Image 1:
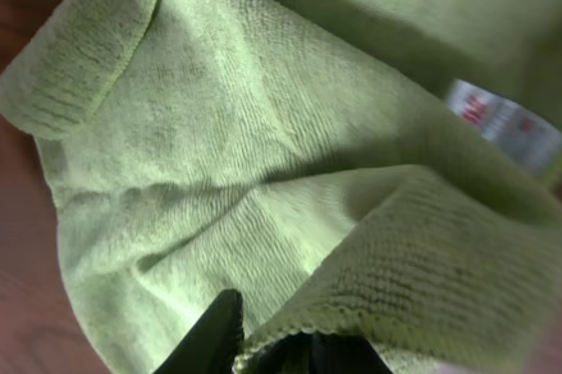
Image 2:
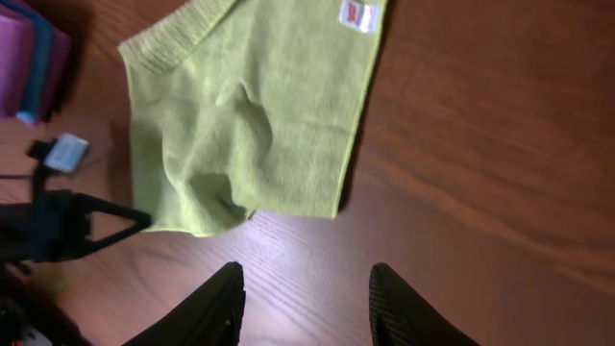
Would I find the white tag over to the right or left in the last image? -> left
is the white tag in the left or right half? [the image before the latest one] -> right
